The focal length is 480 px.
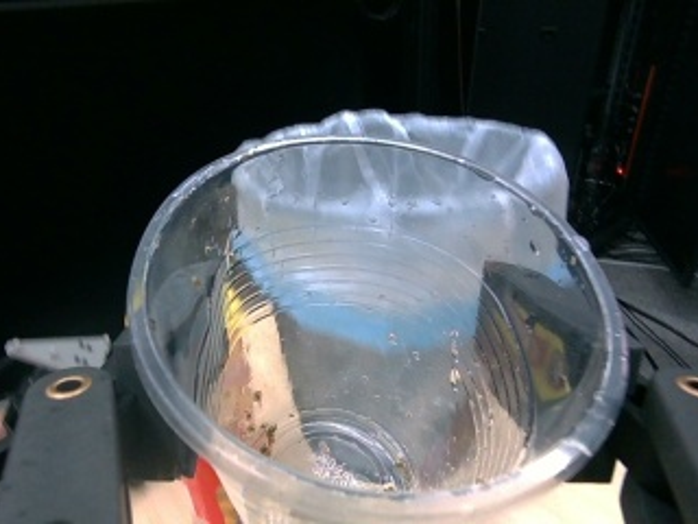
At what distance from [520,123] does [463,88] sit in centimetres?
23.0

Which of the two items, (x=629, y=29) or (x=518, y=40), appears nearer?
(x=518, y=40)

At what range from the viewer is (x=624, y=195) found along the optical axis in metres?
2.063

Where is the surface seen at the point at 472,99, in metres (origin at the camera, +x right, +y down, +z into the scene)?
(0.405, -0.539, 1.608)

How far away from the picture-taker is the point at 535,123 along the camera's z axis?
1.635m

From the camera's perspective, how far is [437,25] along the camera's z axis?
149.7 cm

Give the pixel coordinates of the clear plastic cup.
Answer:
[376,328]

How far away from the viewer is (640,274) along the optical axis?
191.9 centimetres

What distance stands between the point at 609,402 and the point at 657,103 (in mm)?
2178

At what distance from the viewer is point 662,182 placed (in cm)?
185.9

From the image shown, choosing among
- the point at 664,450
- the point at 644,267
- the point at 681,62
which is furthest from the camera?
the point at 644,267

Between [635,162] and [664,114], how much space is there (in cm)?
20.5

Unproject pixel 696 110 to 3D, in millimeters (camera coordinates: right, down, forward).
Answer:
(1110, -487, 1609)

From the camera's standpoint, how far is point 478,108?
161.9cm

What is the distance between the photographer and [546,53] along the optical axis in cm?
153.3

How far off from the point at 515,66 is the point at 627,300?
912 millimetres

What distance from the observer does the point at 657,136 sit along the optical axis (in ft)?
6.232

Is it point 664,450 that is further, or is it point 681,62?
point 681,62
